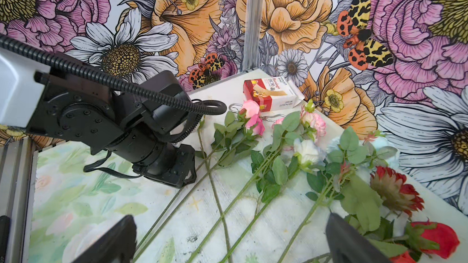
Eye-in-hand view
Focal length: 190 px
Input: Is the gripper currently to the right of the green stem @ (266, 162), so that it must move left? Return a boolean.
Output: false
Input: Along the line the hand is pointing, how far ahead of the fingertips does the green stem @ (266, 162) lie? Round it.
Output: Approx. 11 in.
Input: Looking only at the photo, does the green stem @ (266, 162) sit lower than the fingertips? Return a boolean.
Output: False.
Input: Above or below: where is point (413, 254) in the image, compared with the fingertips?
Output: Below.
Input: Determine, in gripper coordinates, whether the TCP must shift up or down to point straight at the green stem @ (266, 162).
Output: Down.
